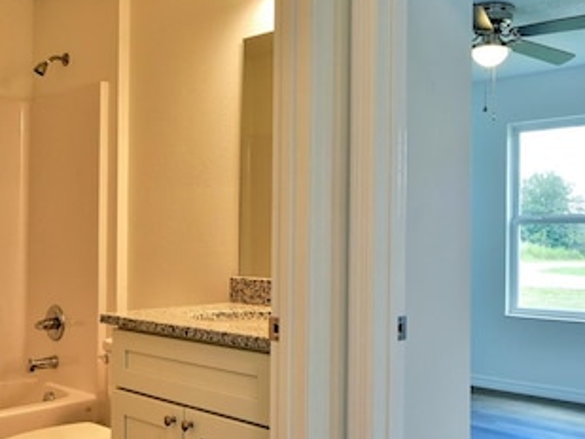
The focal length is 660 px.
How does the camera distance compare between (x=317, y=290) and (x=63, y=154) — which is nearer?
(x=317, y=290)

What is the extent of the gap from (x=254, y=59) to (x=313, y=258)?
4.19 ft

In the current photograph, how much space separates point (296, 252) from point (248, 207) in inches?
43.5

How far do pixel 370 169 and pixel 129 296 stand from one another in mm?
1827

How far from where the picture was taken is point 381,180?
4.98ft

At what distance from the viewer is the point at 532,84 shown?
191 inches

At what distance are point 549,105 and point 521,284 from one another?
1368 millimetres

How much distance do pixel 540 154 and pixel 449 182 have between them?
332 cm

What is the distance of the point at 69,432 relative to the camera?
2.57 m

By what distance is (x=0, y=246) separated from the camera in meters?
3.51

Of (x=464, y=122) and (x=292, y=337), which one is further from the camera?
(x=464, y=122)

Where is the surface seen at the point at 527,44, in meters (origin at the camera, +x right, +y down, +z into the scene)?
(1.23, -0.91, 3.41)

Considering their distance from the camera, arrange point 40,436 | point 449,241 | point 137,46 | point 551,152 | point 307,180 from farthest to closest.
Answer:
point 551,152, point 137,46, point 40,436, point 449,241, point 307,180

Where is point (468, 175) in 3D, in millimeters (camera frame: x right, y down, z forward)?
(540, -135, 1997)

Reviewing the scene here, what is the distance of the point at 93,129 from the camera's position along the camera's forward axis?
3.12 meters

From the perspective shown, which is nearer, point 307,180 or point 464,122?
point 307,180

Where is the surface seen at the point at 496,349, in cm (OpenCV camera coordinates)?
(160, 101, 506)

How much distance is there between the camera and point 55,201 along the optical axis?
337cm

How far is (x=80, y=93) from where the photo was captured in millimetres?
3219

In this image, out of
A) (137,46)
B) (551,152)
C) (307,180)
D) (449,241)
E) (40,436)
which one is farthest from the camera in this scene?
(551,152)

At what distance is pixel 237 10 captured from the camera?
2580mm

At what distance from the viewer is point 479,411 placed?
4425 millimetres

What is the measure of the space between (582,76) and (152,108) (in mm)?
3192
